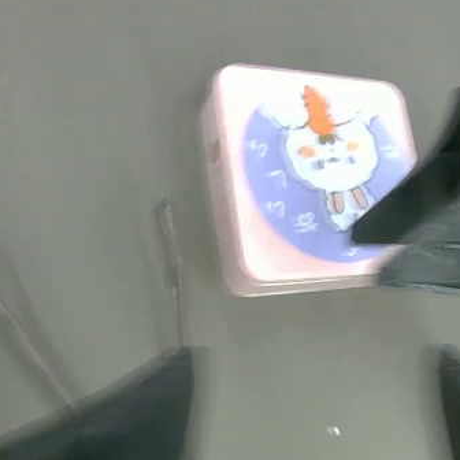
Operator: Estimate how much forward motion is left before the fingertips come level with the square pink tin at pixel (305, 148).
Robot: 289 millimetres forward.
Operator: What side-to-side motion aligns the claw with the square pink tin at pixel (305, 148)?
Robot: That's 8 millimetres to the left.
